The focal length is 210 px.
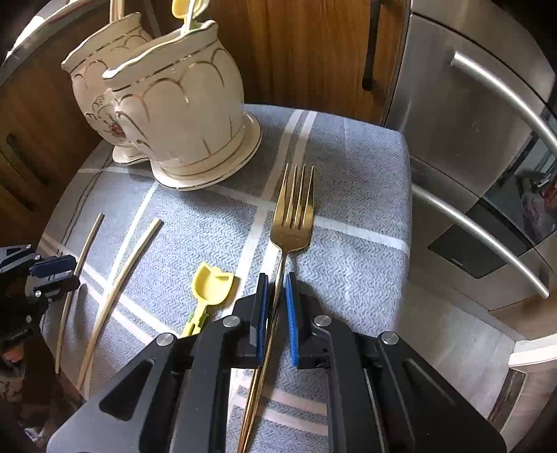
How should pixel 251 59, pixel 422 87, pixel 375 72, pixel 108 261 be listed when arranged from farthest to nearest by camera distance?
pixel 251 59, pixel 375 72, pixel 422 87, pixel 108 261

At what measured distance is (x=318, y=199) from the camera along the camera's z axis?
152mm

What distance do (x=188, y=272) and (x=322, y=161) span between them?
13.3 centimetres

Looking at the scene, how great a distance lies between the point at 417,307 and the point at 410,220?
0.582m

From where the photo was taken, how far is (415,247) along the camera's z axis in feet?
1.407

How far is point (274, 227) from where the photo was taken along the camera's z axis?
138 mm

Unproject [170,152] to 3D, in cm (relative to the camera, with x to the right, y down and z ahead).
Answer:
(-6.6, -4.8, 11.7)

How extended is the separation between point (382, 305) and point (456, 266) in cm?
45.6

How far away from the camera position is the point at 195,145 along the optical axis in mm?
120

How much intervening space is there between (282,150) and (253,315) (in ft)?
0.453

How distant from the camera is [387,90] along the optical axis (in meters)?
0.206

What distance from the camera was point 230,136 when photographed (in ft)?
0.446

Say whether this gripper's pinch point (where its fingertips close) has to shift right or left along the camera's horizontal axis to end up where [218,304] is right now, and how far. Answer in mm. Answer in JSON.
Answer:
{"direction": "left", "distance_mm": 37}

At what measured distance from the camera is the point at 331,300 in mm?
119

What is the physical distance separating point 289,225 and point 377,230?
61mm

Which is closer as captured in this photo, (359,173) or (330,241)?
(330,241)

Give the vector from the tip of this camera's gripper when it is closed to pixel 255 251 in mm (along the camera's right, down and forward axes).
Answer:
(-14, -22, 9)

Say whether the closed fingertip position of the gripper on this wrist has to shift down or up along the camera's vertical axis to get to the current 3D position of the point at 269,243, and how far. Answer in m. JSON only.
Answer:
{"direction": "up", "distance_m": 0.027}

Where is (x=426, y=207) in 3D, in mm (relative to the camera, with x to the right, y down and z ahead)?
(233, -33, 272)

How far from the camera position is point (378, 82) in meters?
0.204

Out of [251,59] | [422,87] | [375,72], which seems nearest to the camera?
[422,87]

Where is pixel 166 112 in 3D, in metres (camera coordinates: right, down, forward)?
(-0.059, -0.062, 0.092)

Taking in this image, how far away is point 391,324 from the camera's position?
108 millimetres

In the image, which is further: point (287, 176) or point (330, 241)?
point (287, 176)

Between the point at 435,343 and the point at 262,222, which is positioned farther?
the point at 435,343

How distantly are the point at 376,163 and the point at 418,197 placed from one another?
166mm

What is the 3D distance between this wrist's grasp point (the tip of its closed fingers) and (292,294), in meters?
0.033
